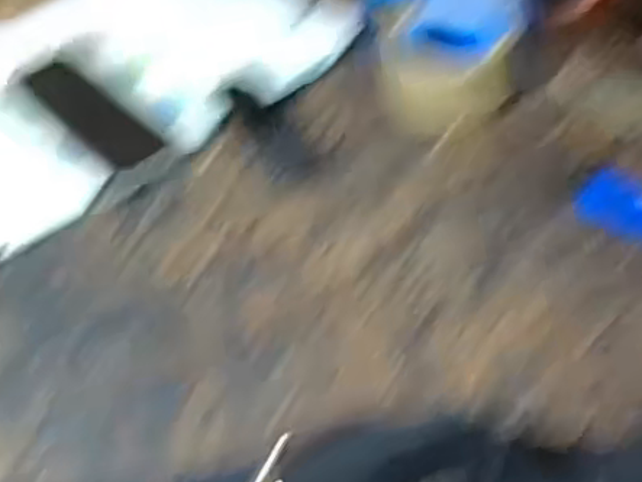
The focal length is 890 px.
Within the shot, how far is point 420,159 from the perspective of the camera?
622mm

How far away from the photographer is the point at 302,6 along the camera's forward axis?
2.412 feet

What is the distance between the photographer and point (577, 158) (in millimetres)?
602

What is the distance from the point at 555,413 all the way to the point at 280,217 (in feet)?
0.73

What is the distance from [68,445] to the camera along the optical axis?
1.693 feet

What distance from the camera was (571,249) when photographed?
1.835ft

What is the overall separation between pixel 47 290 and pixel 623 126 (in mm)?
410

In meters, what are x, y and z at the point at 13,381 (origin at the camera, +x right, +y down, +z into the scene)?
(-0.186, 0.085, 0.548)

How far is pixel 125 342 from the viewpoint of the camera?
55.6 cm

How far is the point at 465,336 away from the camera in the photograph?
534 millimetres

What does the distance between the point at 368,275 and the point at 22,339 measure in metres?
0.22

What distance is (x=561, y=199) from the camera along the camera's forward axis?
585mm

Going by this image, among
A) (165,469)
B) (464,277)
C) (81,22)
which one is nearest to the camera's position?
(165,469)

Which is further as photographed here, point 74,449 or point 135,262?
point 135,262

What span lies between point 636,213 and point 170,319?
0.30 metres

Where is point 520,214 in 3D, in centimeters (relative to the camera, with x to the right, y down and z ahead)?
(13.1, -1.7, 58.1)

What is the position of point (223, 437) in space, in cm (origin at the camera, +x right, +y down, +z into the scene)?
(-5.6, 11.3, 51.5)

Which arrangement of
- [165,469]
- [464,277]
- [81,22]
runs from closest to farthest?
[165,469]
[464,277]
[81,22]

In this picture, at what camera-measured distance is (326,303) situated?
0.56 m

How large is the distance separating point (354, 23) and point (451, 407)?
0.34 metres

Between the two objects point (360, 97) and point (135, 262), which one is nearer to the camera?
point (135, 262)

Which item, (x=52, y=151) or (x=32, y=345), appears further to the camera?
(x=52, y=151)

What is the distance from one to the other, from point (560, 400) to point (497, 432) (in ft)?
0.14
